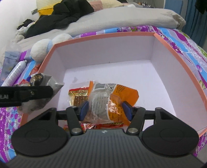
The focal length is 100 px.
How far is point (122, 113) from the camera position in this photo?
0.395 ft

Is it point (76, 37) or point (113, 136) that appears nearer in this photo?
point (113, 136)

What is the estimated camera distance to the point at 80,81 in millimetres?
307

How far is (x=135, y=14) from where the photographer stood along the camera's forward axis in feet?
1.735

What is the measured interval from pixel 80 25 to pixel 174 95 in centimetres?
57.9

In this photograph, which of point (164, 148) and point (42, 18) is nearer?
point (164, 148)

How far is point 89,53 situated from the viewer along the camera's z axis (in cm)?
30.7

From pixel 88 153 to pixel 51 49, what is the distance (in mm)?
291

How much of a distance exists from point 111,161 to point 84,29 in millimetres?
526

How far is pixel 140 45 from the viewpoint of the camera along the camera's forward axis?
29.1cm

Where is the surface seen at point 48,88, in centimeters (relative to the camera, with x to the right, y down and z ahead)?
(-8.3, 1.2, 12.4)

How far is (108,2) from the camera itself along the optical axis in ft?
2.614

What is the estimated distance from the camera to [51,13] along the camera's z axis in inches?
44.63

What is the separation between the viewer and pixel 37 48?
1.080 feet

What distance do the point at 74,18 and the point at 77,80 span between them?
23.10 inches

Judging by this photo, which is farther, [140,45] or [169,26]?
[169,26]

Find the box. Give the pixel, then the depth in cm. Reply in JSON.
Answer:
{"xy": [103, 35], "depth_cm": 26.3}

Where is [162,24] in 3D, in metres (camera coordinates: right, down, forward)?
(0.420, -0.408, 0.521)
